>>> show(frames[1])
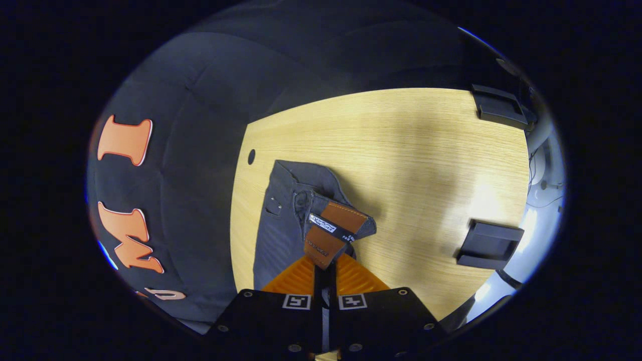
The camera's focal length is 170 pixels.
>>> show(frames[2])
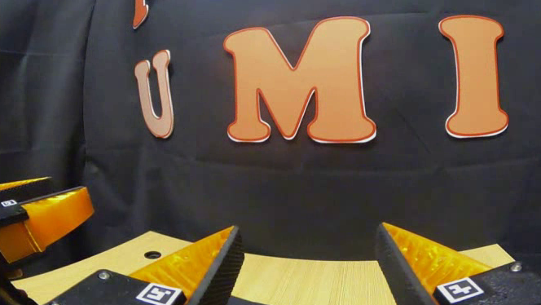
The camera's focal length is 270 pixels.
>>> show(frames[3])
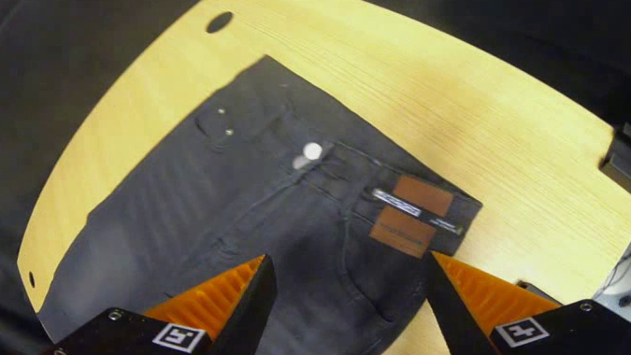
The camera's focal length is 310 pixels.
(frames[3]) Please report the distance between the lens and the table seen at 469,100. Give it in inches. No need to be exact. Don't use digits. Ten inches
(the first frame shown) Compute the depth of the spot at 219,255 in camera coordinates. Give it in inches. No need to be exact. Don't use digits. Twenty-two inches
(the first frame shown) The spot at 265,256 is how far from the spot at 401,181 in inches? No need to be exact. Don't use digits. Fourteen inches
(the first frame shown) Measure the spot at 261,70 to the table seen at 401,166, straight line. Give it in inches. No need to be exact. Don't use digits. Twenty-seven inches
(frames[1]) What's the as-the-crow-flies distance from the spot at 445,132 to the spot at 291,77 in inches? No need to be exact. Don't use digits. Twenty-seven inches
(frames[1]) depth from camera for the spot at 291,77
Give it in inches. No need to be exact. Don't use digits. Twenty-two inches
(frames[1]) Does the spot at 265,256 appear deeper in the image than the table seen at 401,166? Yes
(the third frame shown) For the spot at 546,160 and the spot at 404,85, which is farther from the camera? The spot at 404,85
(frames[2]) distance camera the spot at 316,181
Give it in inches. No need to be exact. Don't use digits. Twenty-four inches
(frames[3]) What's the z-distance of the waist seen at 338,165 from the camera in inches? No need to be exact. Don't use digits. Ten inches
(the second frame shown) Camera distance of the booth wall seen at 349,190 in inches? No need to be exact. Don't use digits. Twenty-three inches
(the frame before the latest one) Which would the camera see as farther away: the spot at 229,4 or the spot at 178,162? The spot at 178,162
